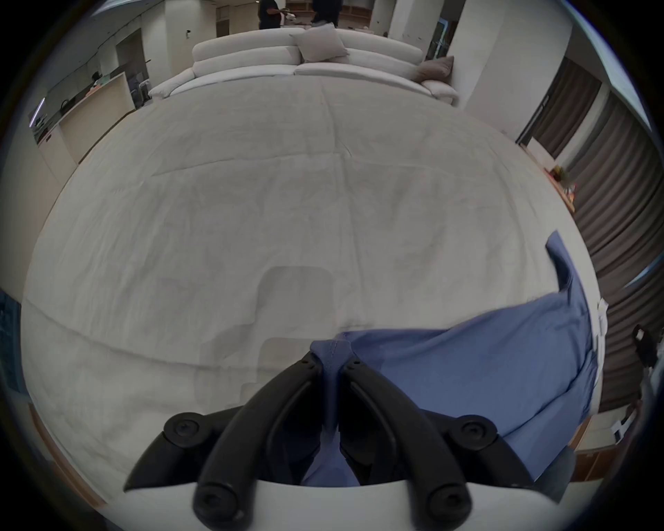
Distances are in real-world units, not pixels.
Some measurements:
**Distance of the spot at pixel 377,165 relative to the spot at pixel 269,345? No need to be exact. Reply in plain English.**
The distance separating the spot at pixel 269,345 and the spot at pixel 377,165 is roughly 22 centimetres.

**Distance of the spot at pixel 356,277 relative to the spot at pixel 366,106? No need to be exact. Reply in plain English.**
The distance separating the spot at pixel 366,106 and the spot at pixel 356,277 is roughly 38 centimetres.

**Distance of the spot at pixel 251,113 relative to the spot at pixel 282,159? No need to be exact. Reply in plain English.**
The distance separating the spot at pixel 282,159 and the spot at pixel 251,113 is roughly 17 centimetres.

